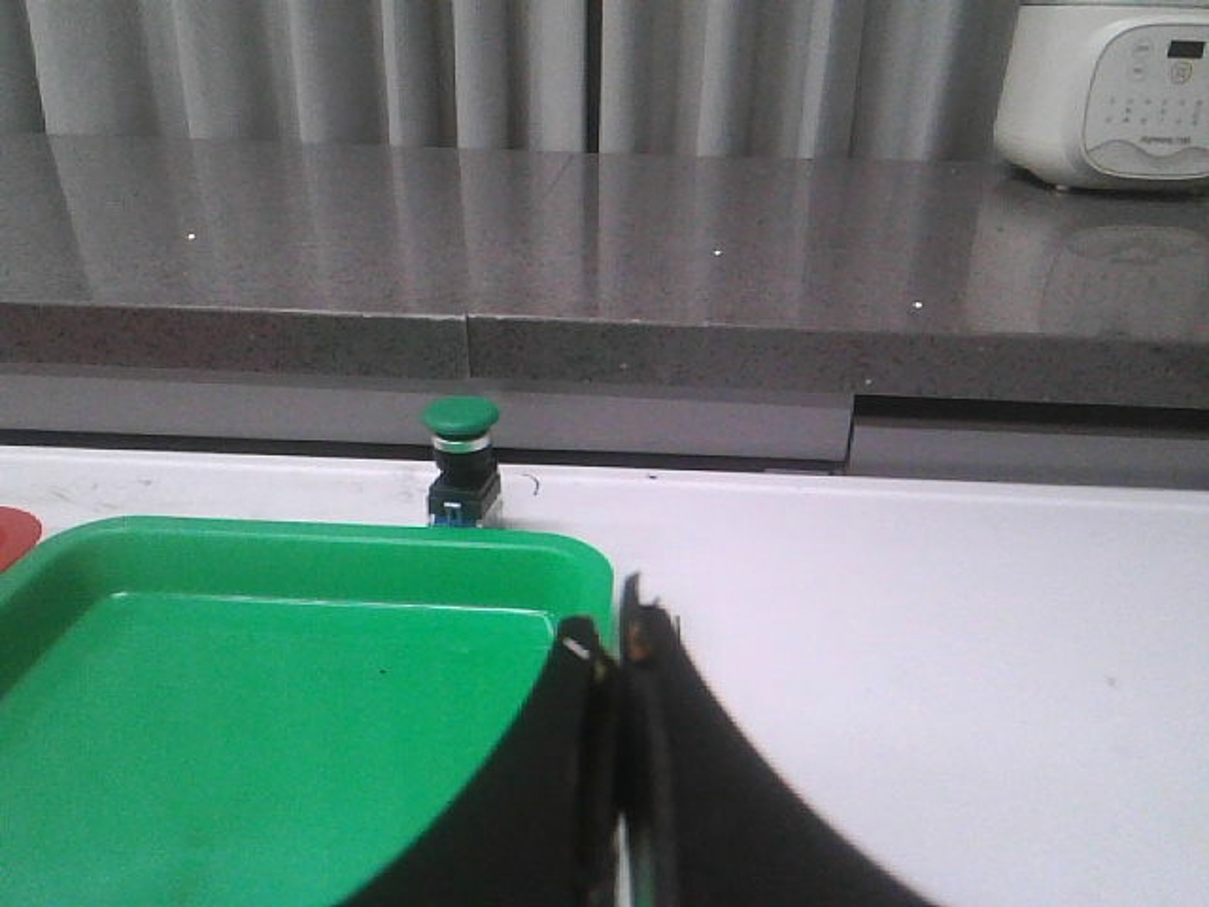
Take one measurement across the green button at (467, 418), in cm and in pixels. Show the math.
Physical span: about 3.5 cm
Edge pixels: (424, 418), (497, 418)
Span in the image = 497 - 424 = 73 px
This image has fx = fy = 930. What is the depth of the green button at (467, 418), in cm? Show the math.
Depth = focal length * physical span / span in the image = 930 * 3.5 / 73 = 44.6 cm
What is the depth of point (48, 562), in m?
0.41
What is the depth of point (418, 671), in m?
0.39
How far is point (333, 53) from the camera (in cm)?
109.5
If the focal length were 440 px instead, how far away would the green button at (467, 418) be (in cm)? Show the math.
Depth = focal length * physical span / span in the image = 440 * 3.5 / 73 = 21.1 cm
